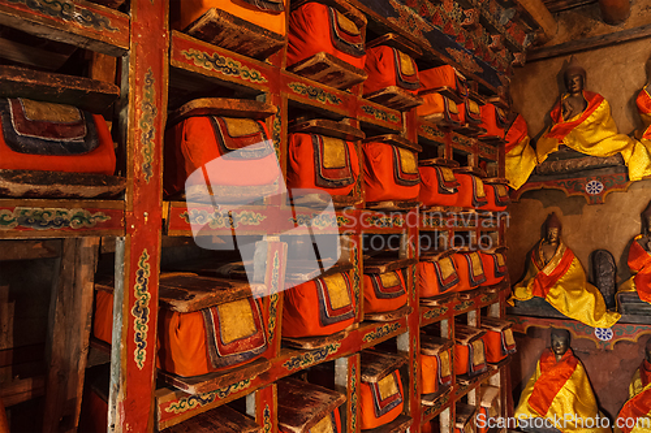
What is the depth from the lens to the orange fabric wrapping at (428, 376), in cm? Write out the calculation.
Edges: (429, 355), (430, 393)
True size parallel to the image plane ≈ 33.5 cm
Apparent size = √((430 - 429)² + (393 - 355)²) = 38 px
Focal length ≈ 400 px
Distance from the camera = focal length · true size / apparent size = 400 · 33.5 / 38 = 352.6 cm
